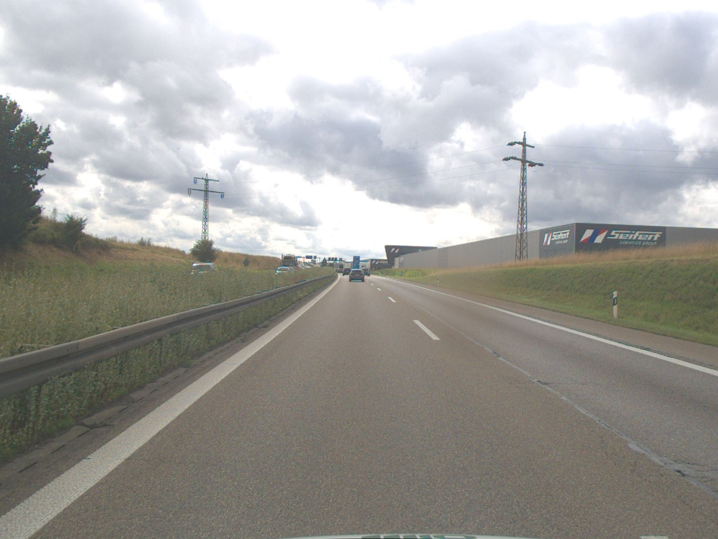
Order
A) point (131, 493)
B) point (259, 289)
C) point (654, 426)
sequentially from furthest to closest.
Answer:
1. point (259, 289)
2. point (654, 426)
3. point (131, 493)

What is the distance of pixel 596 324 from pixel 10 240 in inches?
1370

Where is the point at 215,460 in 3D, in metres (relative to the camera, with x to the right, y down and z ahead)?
(-1.15, 1.46, 5.86)

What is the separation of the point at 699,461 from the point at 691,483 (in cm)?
65

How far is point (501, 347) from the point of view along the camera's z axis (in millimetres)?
14213

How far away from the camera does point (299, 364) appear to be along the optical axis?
1160cm

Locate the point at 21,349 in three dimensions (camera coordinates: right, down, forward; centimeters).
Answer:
(-299, 68, 653)

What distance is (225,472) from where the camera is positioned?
18.3 ft

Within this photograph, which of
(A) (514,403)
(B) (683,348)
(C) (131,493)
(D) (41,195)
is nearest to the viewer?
(C) (131,493)

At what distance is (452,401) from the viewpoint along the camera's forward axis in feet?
27.4

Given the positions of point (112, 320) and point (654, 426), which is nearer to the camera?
point (654, 426)

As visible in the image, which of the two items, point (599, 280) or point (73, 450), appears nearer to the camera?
point (73, 450)

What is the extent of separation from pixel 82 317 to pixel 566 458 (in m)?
5.08

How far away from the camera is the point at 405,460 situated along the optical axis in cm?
583

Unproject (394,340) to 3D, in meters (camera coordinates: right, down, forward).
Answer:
(0.78, 1.46, 15.76)

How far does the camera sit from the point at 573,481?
5341mm

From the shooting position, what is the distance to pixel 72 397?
22.8 ft

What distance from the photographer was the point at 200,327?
12.8m

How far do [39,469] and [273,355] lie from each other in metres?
7.24

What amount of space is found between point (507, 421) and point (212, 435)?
9.64 ft

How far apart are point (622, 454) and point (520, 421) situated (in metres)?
1.41

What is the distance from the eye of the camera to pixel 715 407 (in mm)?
8238

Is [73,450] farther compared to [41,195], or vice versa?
[41,195]
